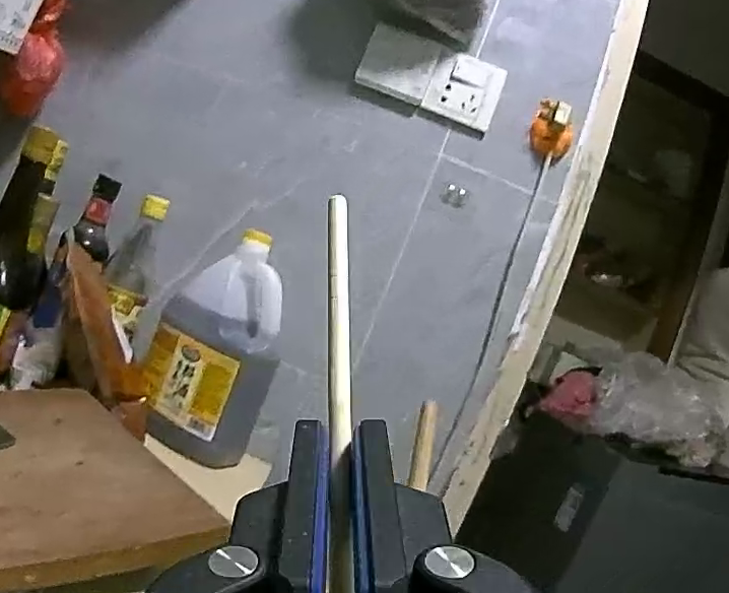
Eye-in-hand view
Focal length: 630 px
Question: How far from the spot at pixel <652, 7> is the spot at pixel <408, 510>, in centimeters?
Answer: 211.6

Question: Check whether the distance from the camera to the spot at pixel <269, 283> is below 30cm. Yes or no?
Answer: No.

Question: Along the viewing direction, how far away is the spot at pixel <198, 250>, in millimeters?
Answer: 723

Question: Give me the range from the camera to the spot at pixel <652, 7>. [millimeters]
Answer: 1725

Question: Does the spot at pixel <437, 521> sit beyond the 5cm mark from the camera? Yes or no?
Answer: Yes.

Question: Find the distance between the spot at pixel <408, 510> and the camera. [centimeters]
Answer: 9.7

